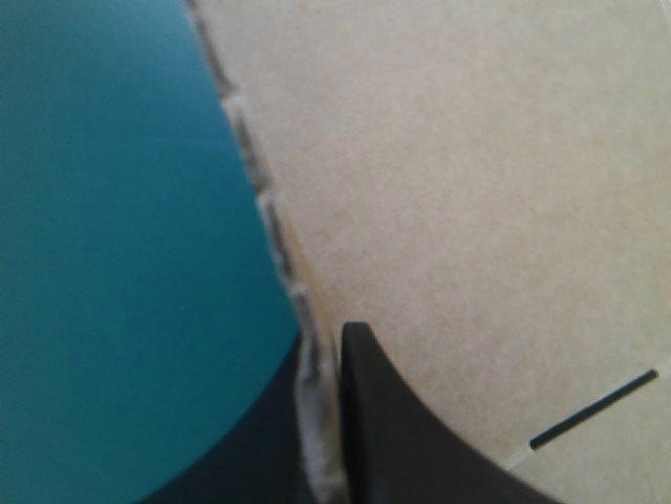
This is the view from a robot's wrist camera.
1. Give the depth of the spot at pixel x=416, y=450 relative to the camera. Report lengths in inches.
Approximately 2.7 in.
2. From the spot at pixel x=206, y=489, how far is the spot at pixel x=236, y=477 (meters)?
About 0.004 m apart.
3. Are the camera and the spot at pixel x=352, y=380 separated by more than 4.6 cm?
yes
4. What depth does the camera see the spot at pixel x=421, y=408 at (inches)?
Depth: 3.2 in.
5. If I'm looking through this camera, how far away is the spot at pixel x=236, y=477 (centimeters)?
Depth: 6.3 cm.
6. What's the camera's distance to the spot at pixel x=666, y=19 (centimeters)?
About 20.7 cm from the camera.
